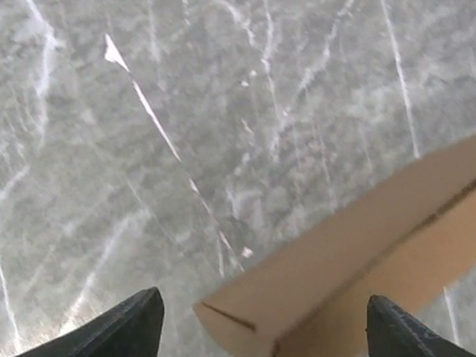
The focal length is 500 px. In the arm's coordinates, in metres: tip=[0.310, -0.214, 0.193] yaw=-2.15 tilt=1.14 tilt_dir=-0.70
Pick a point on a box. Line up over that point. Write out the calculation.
Box: pixel (289, 317)
Where the gripper would land: (203, 337)
Error right in the image ≈ 0.021 m
Error up in the image ≈ 0.001 m
Image right, in the arm's axes = (cos(yaw), sin(yaw)) = (cos(-2.15), sin(-2.15)) = (-0.547, -0.837)
Image up, in the arm's axes = (-sin(yaw), cos(yaw)) = (0.837, -0.547)
Move = error right × image right + error up × image up = 0.021 × (-0.547, -0.837) + 0.001 × (0.837, -0.547) = (-0.011, -0.018) m
New position = tip + move = (0.310, -0.214) + (-0.011, -0.018) = (0.299, -0.232) m
Distance to move = √((-0.011)² + (-0.018)²) = 0.021 m
Lined up before the move (within 0.02 m)? 0.021 ≥ 0.02, so no
